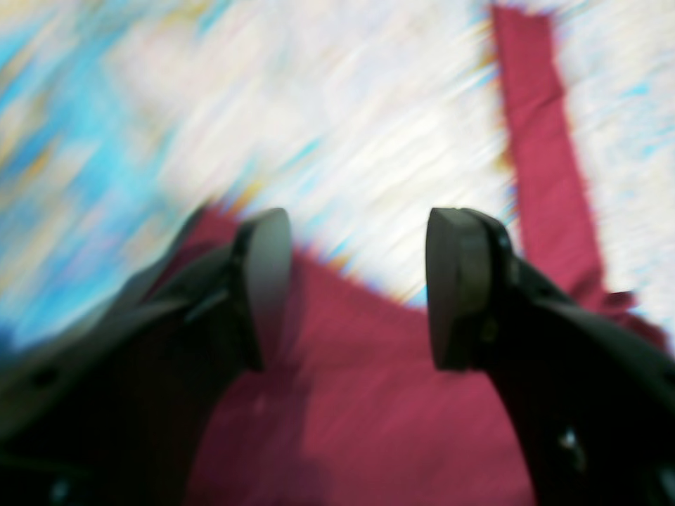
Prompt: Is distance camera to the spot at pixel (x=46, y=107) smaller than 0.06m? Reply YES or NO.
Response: NO.

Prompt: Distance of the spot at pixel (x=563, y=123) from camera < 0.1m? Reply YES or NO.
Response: NO.

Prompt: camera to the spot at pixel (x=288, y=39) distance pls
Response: About 0.190m.

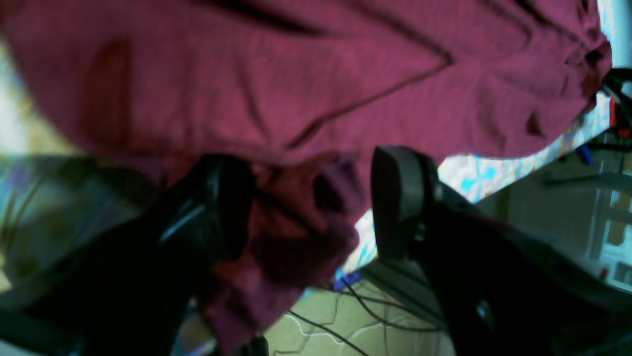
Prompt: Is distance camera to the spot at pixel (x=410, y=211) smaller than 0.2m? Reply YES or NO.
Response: YES.

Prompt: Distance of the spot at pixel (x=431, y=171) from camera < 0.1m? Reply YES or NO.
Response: YES.

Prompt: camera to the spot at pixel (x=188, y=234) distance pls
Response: About 0.073m.

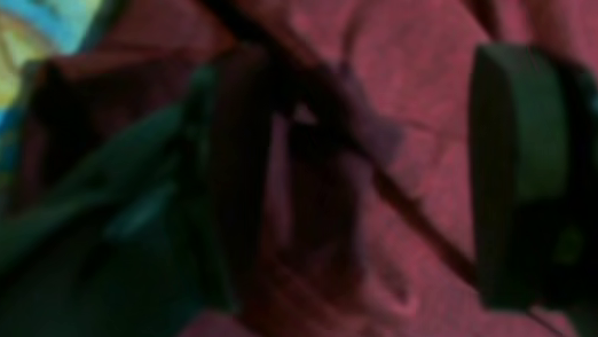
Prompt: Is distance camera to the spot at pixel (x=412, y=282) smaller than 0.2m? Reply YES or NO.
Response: YES.

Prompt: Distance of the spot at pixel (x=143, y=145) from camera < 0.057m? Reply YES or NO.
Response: NO.

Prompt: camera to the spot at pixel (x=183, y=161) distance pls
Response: About 0.091m.

